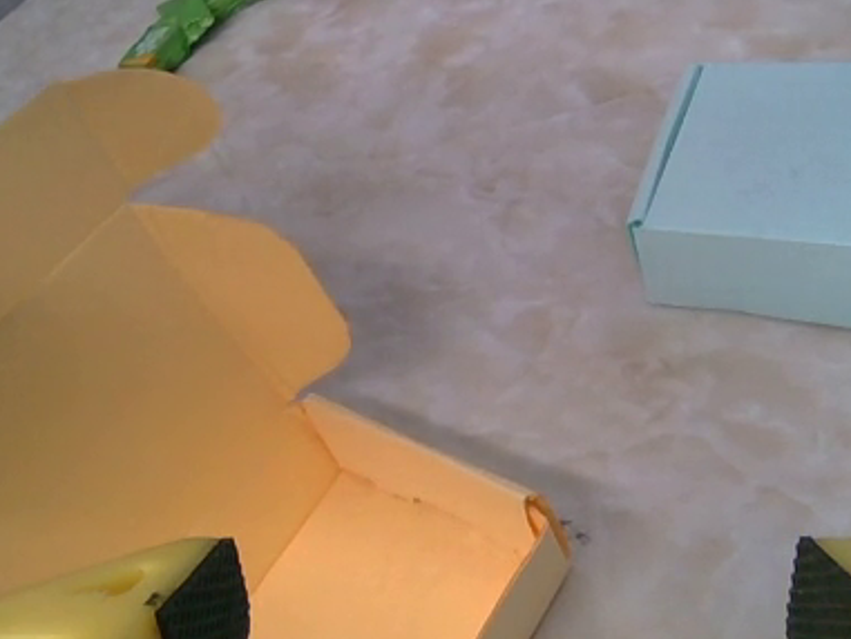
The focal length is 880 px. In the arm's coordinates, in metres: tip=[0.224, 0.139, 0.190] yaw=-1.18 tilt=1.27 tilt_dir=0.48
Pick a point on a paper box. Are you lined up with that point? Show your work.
Paper box: pixel (103, 354)
Where the gripper would land if lowered vertically: below the image
Error right in the image ~ -0.138 m
Error up in the image ~ 0.115 m
Image right, in the arm's axes = (cos(yaw), sin(yaw)) = (cos(-1.18), sin(-1.18)) = (0.381, -0.925)
Image up, in the arm's axes = (-sin(yaw), cos(yaw)) = (0.925, 0.381)
Move = error right * image right + error up * image up = -0.138 * (0.381, -0.925) + 0.115 * (0.925, 0.381) = (0.054, 0.171) m
Goal = tip + move = (0.224, 0.139) + (0.054, 0.171) = (0.278, 0.310) m
Length of the move = sqrt(0.054**2 + 0.171**2) = 0.179 m
Lined up (within 0.02 m)? 0.179 >= 0.02, so no
